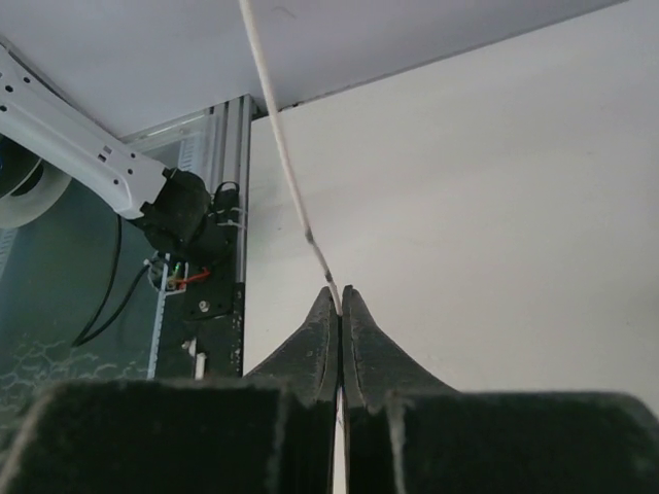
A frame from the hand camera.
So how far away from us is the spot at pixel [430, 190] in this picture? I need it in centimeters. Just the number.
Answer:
55.9
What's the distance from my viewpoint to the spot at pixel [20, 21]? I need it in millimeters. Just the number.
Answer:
656
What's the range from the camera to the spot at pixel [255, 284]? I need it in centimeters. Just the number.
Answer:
58.1
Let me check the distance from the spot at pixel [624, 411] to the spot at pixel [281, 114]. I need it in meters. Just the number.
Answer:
0.742
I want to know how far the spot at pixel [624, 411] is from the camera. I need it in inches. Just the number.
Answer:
1.2
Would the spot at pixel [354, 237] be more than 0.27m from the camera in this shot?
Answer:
yes
